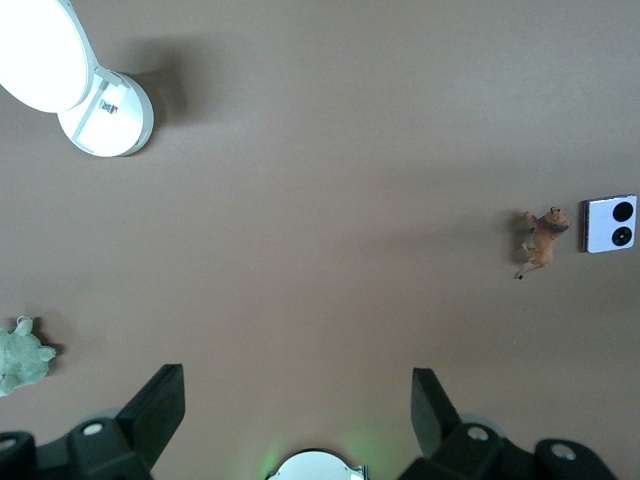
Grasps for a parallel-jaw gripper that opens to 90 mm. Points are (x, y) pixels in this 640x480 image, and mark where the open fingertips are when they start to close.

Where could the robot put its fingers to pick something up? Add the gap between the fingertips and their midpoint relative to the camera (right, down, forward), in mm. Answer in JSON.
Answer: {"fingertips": [[531, 233], [564, 238]], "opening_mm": 51, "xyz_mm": [332, -12, 567]}

